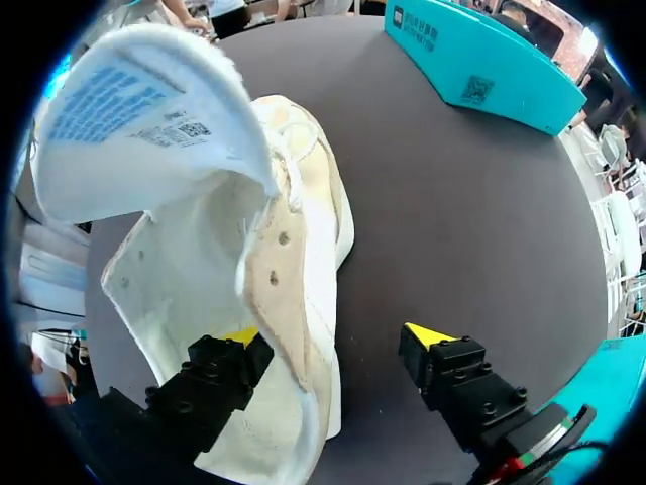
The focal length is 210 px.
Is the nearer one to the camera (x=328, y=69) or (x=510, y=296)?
(x=510, y=296)

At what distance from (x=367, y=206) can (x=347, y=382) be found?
142mm

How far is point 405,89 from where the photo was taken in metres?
0.219

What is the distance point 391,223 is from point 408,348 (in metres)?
0.101

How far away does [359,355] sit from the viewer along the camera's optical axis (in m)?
0.143

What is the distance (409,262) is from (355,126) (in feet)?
0.490

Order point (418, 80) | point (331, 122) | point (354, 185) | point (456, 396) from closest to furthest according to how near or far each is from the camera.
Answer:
point (456, 396), point (354, 185), point (331, 122), point (418, 80)

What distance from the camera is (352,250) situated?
6.45 inches

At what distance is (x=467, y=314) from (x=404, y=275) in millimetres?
67

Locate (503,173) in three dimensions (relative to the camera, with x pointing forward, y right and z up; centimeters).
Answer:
(18.1, 19.4, 8.8)

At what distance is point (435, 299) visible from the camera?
0.151 metres

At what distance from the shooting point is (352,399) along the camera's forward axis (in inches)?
5.26

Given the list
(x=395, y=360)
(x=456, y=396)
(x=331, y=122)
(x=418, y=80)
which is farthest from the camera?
(x=418, y=80)

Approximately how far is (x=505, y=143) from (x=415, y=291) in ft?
0.803

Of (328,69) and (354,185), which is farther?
(328,69)

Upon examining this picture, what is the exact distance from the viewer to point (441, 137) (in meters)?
0.193

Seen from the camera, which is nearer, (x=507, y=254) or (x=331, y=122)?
(x=507, y=254)

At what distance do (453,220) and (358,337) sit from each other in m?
0.127

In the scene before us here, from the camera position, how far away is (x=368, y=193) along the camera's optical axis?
176 millimetres

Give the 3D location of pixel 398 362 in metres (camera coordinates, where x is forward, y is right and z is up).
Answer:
(0.140, 0.046, -0.086)

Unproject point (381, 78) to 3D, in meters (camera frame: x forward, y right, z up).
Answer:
(0.227, 0.062, 0.243)

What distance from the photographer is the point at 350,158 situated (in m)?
0.187

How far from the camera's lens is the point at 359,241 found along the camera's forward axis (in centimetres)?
16.6
